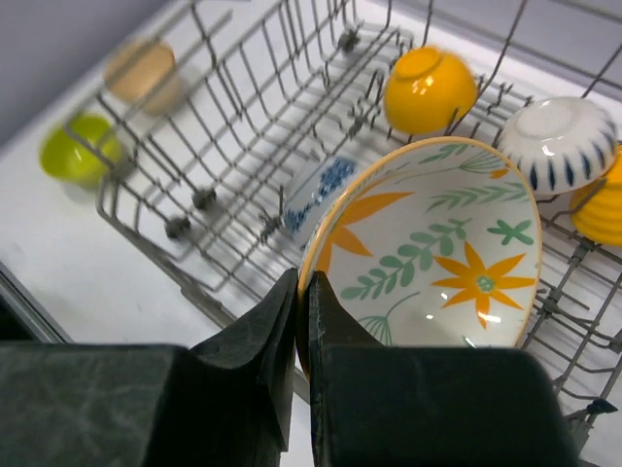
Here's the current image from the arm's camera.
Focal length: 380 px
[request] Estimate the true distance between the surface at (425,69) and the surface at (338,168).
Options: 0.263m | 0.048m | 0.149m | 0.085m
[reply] 0.149m
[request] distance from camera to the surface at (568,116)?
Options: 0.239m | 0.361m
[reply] 0.361m
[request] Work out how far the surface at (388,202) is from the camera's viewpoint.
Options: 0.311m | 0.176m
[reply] 0.176m
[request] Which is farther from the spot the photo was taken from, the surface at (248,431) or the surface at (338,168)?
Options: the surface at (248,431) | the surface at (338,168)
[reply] the surface at (338,168)
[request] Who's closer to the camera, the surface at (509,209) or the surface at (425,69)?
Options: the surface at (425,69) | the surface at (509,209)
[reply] the surface at (509,209)
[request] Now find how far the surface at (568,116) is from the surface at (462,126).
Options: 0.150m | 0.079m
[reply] 0.150m
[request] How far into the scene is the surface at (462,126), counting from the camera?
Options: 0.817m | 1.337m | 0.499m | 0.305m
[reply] 0.499m
